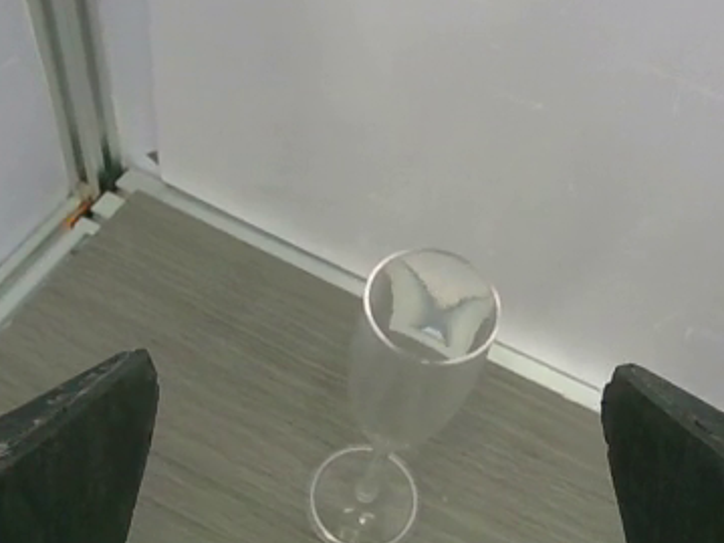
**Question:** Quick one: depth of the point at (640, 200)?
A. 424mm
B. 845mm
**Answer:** A

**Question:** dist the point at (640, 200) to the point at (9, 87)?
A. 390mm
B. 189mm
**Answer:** A

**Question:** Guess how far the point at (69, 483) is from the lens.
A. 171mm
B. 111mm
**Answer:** B

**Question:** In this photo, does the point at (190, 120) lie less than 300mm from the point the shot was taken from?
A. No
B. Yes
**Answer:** A

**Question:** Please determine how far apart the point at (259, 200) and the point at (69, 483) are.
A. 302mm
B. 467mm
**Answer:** B

